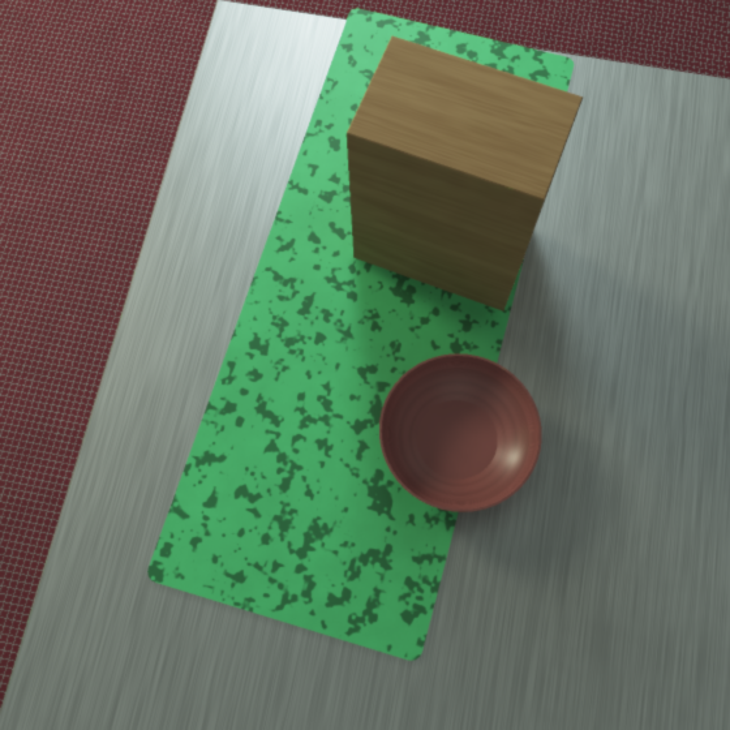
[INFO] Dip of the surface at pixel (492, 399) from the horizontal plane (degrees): 31
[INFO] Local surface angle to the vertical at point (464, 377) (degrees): 52
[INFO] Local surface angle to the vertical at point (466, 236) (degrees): 0
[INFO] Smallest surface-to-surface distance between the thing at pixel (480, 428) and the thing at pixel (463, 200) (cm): 5.3
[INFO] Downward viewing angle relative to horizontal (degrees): 72
